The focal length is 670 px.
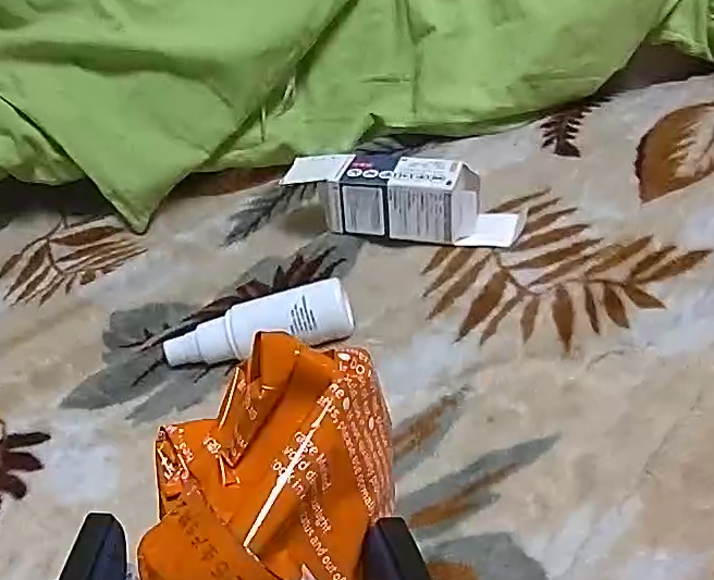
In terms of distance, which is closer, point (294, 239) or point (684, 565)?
point (684, 565)

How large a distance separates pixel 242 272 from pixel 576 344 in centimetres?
21.0

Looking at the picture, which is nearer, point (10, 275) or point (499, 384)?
point (499, 384)

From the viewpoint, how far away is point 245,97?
490 millimetres

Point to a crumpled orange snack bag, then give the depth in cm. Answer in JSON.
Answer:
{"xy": [286, 508], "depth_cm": 10.5}

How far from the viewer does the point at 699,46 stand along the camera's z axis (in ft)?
1.713

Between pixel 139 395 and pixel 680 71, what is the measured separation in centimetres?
53.0

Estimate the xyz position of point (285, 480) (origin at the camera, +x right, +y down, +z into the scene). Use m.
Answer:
(-0.012, 0.032, 0.108)

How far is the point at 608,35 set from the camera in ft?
1.557

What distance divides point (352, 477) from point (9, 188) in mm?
617

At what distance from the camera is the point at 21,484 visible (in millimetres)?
289

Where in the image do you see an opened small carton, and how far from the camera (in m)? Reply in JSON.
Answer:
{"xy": [401, 198], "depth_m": 0.377}

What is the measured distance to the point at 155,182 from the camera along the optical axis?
0.487 m

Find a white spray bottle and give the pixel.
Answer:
(265, 323)

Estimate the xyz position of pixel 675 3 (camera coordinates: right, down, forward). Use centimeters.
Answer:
(28.8, -25.3, 50.3)

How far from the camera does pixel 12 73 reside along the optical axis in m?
0.473

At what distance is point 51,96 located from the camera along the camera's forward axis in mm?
469

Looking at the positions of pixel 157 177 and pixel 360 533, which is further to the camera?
pixel 157 177

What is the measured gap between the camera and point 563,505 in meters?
0.225

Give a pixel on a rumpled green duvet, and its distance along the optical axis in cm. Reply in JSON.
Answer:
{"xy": [308, 19], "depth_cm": 48.8}

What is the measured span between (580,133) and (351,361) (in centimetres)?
39.5
